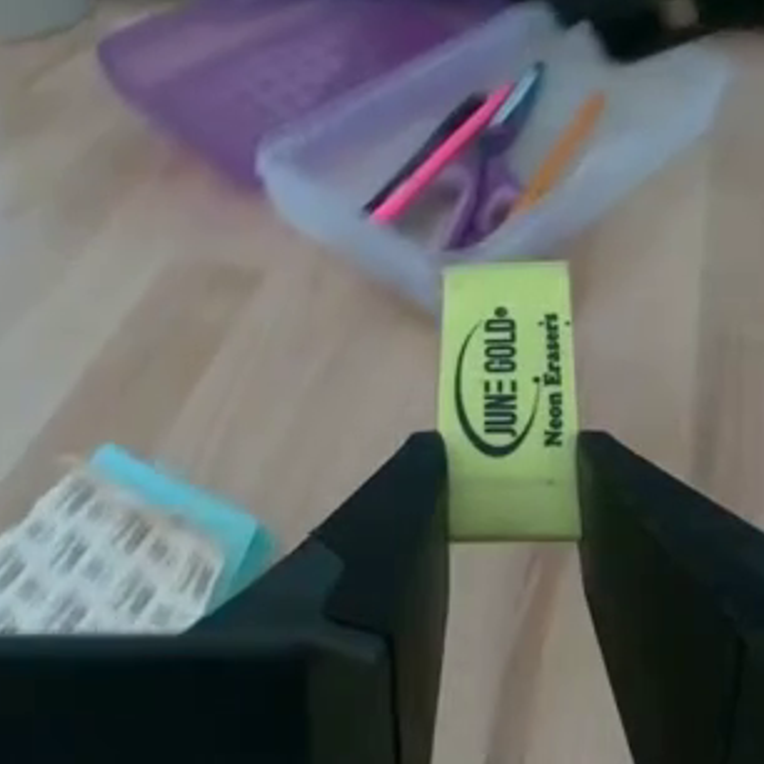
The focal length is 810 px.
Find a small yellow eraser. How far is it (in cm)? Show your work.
Pixel: (510, 400)
Edges: (440, 403), (574, 400)
Size in pixels = sqrt((574 - 440)^2 + (403 - 400)^2) = 134 px
Actual size: about 1.9 cm
Depth = focal length * actual size / size in pixels = 810 * 1.9 / 134 = 11.5 cm
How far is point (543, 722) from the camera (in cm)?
22.0
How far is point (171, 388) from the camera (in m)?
0.317
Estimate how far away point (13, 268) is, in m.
0.376
